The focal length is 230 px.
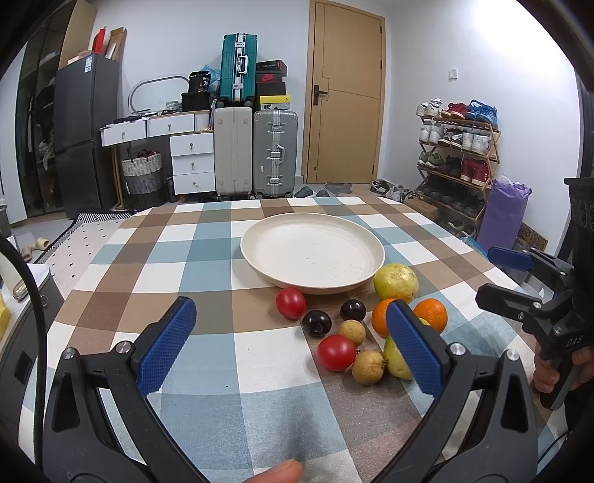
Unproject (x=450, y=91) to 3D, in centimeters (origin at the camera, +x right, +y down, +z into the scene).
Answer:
(121.9, -107.3, 115.5)

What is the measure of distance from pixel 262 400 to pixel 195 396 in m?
0.05

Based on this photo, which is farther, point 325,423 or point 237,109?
point 237,109

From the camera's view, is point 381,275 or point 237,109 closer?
point 381,275

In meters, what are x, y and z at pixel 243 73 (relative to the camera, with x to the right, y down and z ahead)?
(-0.334, -1.132, 1.314)

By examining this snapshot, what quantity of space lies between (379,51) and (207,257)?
2520 millimetres

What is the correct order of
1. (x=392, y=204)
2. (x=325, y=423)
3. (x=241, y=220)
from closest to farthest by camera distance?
(x=325, y=423) < (x=241, y=220) < (x=392, y=204)

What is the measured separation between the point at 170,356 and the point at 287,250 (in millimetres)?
250

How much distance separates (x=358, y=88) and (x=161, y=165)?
189.8cm

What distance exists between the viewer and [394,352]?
0.467 ft

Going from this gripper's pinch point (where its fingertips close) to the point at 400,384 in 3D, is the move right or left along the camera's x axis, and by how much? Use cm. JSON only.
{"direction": "right", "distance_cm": 8.7}

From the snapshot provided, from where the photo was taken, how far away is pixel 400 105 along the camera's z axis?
175.1 centimetres

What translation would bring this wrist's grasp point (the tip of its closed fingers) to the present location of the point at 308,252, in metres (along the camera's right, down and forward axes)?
(0.026, -0.007, 0.186)

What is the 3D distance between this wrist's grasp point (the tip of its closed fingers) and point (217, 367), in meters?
0.09

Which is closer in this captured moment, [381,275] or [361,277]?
[381,275]

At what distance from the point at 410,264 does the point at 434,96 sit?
6.022 feet

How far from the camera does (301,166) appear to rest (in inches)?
84.38

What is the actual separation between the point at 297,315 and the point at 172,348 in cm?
13.7

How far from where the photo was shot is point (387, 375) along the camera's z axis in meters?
0.14

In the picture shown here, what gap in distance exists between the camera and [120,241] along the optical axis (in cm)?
31.3

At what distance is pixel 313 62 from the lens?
1.66m

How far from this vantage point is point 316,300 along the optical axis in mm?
232

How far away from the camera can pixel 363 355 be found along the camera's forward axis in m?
0.15

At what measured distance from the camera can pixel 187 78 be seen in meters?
1.41

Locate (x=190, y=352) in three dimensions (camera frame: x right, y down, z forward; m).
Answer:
(-0.083, 0.099, 0.158)

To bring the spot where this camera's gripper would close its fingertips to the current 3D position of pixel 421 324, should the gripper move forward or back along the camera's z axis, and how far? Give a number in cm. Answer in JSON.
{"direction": "back", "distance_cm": 5.3}

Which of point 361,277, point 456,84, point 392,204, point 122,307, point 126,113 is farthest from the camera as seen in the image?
point 126,113
